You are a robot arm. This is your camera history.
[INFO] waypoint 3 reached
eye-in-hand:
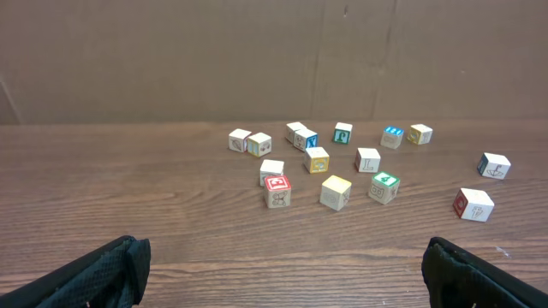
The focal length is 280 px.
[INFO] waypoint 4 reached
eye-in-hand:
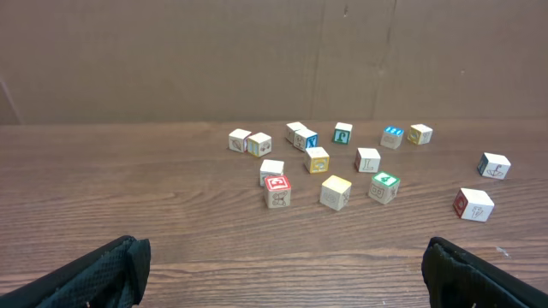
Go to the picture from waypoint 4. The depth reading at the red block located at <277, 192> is 35.8 cm.
